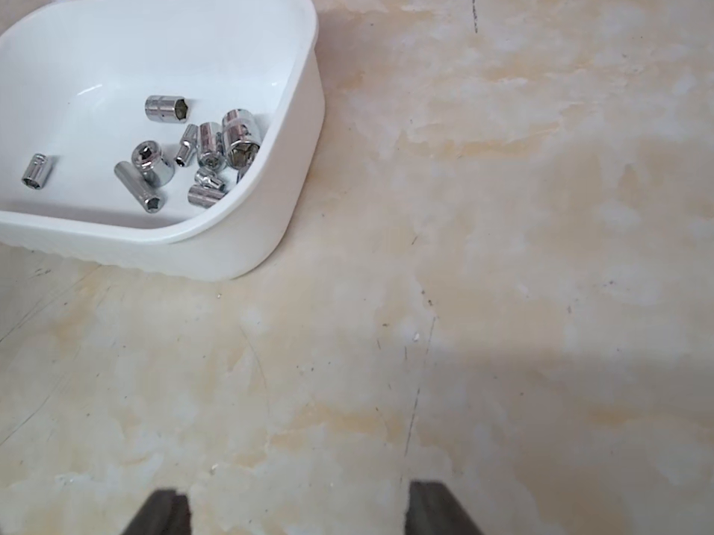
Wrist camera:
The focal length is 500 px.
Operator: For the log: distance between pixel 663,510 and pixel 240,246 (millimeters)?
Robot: 188 millimeters.
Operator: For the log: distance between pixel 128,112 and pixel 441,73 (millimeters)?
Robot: 222 millimeters.
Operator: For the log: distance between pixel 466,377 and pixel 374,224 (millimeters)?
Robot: 86 millimeters.
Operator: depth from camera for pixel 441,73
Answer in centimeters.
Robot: 31.0 centimeters.
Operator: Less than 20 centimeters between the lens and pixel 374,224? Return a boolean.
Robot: False
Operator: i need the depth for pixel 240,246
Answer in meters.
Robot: 0.237 meters.
